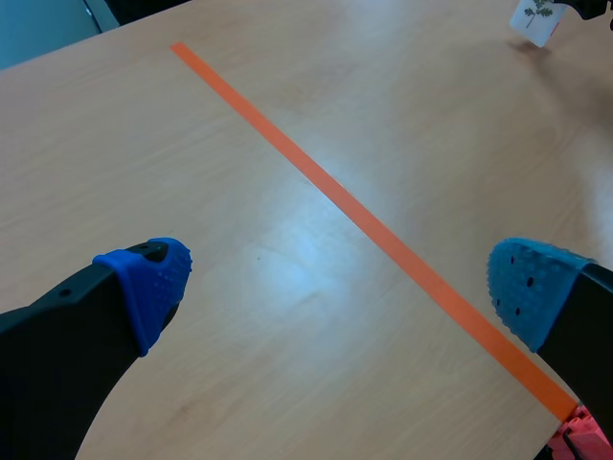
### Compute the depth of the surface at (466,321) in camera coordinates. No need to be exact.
The surface at (466,321) sits about 12 in away.

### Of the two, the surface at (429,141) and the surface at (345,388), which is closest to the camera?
Closer: the surface at (345,388)

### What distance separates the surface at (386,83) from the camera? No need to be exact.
It's about 17 in away.

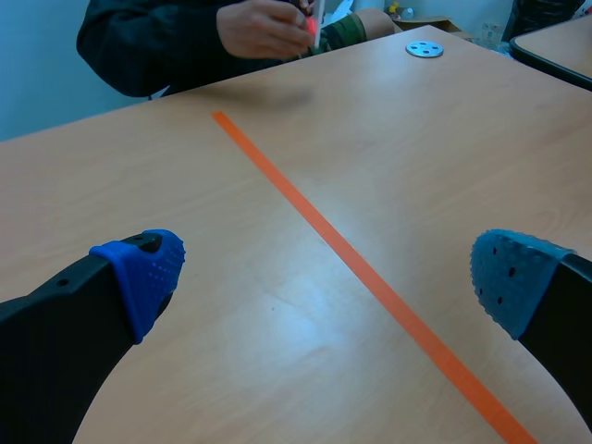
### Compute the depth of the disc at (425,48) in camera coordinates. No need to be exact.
The disc at (425,48) sits about 27 in away.

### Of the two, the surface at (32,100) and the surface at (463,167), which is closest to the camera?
Closer: the surface at (463,167)

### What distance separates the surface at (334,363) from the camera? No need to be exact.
It's about 12 in away.

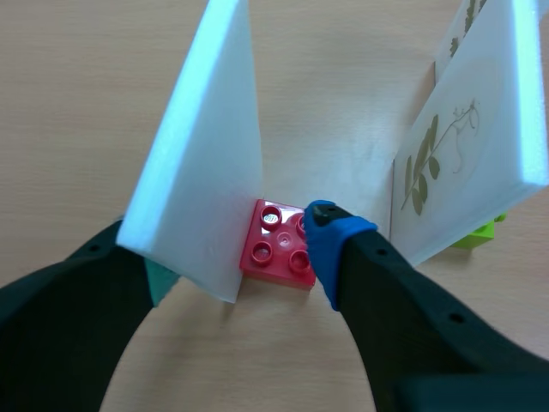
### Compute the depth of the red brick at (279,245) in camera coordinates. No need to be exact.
The red brick at (279,245) sits about 6 in away.

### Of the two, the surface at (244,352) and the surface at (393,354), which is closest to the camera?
Closer: the surface at (393,354)

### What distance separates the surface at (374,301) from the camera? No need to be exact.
It's about 3 in away.

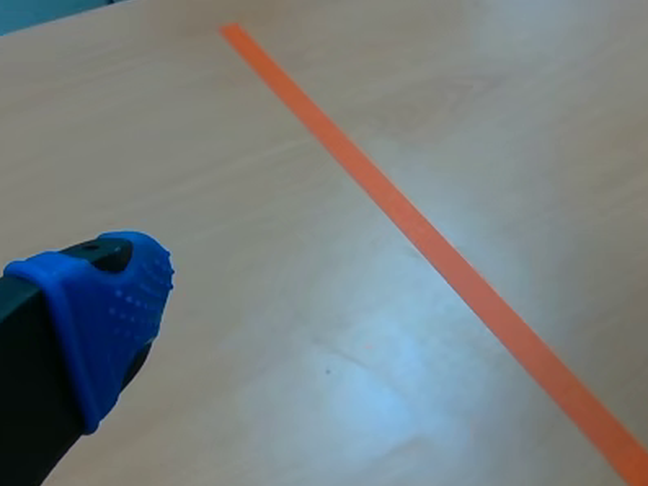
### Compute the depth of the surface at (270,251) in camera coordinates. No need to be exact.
The surface at (270,251) sits about 16 in away.

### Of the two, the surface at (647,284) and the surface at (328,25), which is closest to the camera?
Closer: the surface at (647,284)

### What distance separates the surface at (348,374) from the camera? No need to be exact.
It's about 13 in away.

